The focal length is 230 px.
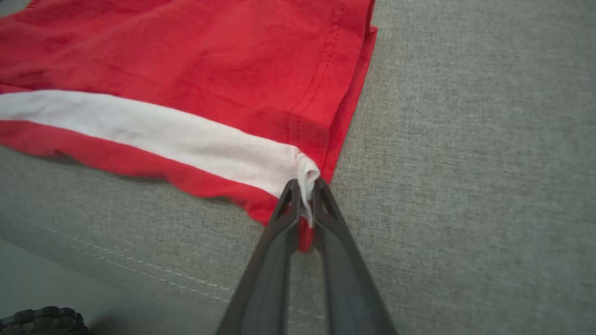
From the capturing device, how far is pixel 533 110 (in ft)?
0.299

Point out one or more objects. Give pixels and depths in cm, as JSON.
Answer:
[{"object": "shorts", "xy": [186, 56], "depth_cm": 12.7}]

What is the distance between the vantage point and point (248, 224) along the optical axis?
0.329 feet

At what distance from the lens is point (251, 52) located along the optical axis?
0.111 m

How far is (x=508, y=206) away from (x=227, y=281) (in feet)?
0.370

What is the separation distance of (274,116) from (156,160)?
61 millimetres

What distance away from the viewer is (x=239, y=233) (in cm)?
10.0

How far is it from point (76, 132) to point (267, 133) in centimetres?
10.3

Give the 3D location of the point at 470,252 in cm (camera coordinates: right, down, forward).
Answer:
(6.1, 3.0, 8.0)

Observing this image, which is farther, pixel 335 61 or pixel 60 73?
pixel 60 73

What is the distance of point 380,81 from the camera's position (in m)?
0.108

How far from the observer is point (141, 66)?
135 millimetres

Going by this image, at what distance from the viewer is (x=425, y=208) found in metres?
0.087

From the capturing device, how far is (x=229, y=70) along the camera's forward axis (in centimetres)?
11.2

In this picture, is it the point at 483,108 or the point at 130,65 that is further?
the point at 130,65

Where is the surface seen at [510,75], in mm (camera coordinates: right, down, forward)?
(94, -41, 99)

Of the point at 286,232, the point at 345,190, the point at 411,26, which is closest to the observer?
the point at 286,232

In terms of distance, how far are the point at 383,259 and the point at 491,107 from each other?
3.09 inches
